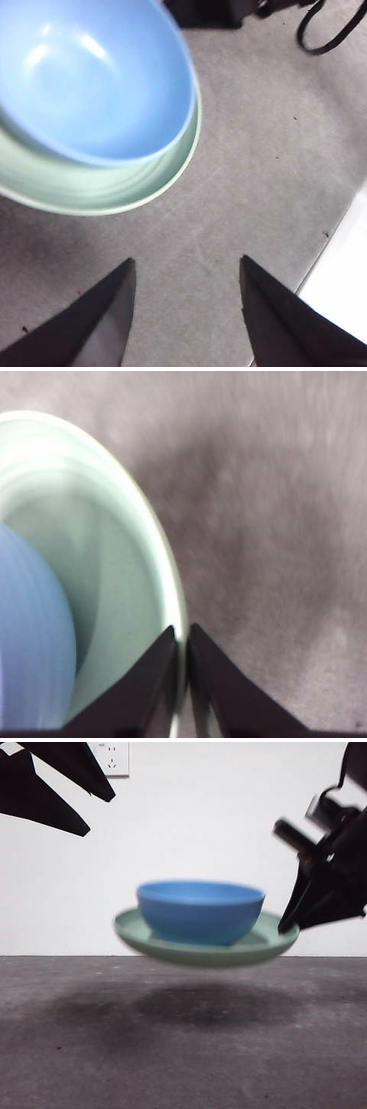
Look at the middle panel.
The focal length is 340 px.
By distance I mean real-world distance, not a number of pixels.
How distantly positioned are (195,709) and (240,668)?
8.8 cm

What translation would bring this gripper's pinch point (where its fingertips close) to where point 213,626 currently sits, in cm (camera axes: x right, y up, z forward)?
(1.8, -1.4, 8.3)

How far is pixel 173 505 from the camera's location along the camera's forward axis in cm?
24.5

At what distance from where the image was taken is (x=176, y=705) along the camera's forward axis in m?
0.108

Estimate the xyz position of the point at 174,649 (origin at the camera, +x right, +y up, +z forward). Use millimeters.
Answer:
(-3, -28, 103)

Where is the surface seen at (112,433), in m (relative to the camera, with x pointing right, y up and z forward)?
(-0.061, 0.105, 0.299)

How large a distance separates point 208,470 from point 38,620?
15.6 centimetres

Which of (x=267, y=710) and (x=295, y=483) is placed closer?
(x=267, y=710)

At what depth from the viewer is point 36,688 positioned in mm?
117

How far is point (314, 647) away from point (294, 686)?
0.075 ft

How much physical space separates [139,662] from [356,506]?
0.149 meters

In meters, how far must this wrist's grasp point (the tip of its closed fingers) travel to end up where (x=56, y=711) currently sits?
0.055

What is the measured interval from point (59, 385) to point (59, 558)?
0.841 feet

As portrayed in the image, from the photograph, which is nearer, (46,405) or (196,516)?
(196,516)

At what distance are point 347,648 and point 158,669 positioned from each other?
0.395ft

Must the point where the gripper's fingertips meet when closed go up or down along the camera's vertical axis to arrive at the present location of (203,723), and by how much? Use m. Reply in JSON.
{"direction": "down", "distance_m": 0.017}

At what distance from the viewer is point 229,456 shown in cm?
23.3

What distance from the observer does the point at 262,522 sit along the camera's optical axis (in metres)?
0.208

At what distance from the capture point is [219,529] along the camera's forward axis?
8.69 inches

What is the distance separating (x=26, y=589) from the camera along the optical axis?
12.4 cm

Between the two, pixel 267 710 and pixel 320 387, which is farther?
pixel 320 387

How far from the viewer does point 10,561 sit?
124mm

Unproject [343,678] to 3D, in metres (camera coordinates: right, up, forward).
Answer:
(0.077, -0.060, 0.168)

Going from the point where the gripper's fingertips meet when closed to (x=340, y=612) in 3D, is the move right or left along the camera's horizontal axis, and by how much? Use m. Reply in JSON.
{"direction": "right", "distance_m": 0.079}

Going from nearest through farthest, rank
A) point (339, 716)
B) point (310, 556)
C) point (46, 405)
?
point (339, 716), point (310, 556), point (46, 405)

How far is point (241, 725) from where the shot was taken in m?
0.067

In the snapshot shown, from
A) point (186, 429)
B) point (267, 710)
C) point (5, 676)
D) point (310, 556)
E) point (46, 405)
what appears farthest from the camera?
point (46, 405)
